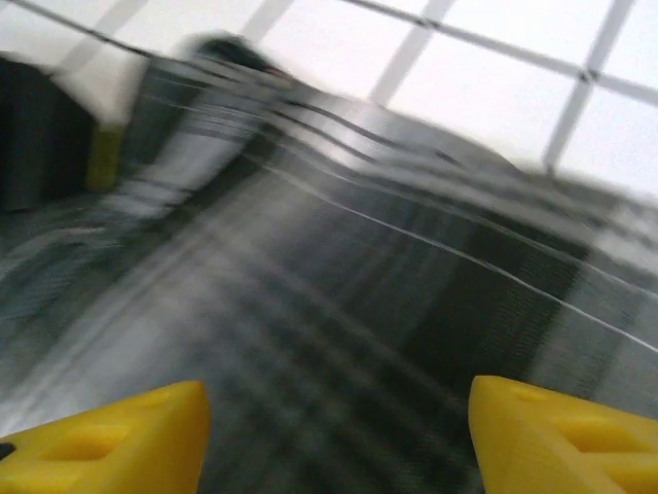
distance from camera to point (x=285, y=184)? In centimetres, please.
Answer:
20.4 centimetres
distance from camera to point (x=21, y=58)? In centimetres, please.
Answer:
27.9 centimetres
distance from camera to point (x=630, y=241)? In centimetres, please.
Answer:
18.8 centimetres
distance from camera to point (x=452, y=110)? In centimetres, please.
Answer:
23.0 centimetres
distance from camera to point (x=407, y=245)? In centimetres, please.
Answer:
18.7 centimetres
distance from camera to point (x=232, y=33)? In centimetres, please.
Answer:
26.9 centimetres
